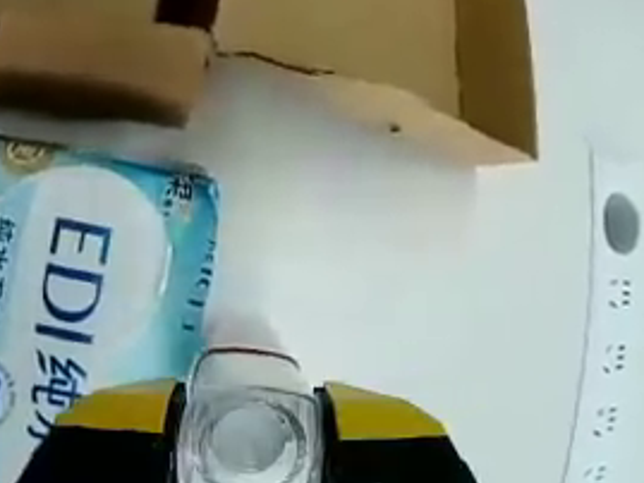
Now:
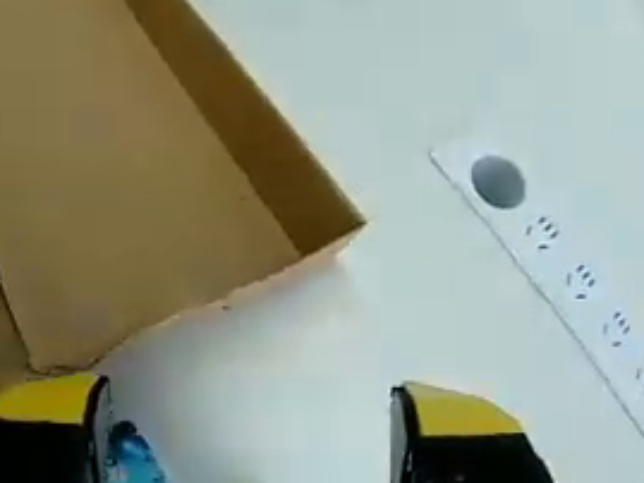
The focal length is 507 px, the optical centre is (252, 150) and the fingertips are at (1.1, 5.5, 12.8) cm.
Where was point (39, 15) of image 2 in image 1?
out of view
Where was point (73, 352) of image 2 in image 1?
[275, 48]
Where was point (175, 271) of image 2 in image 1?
[374, 63]
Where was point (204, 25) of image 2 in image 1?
out of view
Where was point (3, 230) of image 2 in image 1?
out of view
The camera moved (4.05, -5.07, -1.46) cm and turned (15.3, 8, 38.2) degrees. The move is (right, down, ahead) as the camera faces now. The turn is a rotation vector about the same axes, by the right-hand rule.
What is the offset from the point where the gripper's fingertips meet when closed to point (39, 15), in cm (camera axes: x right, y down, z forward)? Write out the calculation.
Match in image 1: out of view, so can't triangulate
Estimated depth ≈ 29.6 cm
Right of the camera ≈ -13.6 cm
Down from the camera ≈ -8.6 cm
From the fingertips = (right, down, depth) − fingertips = (-13.6, -8.6, 29.6) − (1.1, 5.5, 12.8) = (-14.7, -14.1, 16.8) cm
Is that point where the fingertips would close? no
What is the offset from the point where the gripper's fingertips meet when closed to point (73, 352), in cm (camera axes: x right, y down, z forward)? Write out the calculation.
Match in image 1: (275, 48)
Lens distortion: too large to triangulate
Estimated depth ≈ 16.0 cm
Right of the camera ≈ -6.3 cm
Down from the camera ≈ 7.1 cm
From the fingertips = (right, down, depth) − fingertips = (-6.3, 7.1, 16.0) − (1.1, 5.5, 12.8) = (-7.4, 1.6, 3.2) cm
Is that point where the fingertips would close? no
